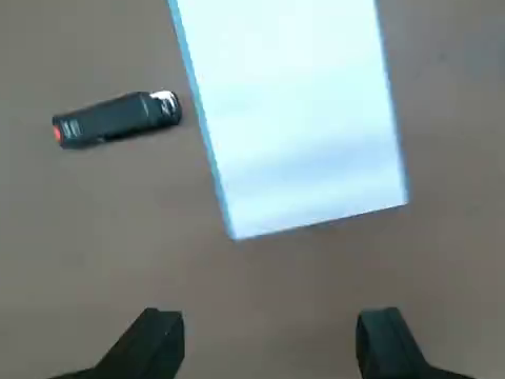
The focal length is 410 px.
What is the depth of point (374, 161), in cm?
48.1
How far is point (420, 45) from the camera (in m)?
0.456
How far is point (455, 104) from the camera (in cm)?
47.1
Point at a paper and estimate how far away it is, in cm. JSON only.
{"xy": [285, 85], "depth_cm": 46.0}
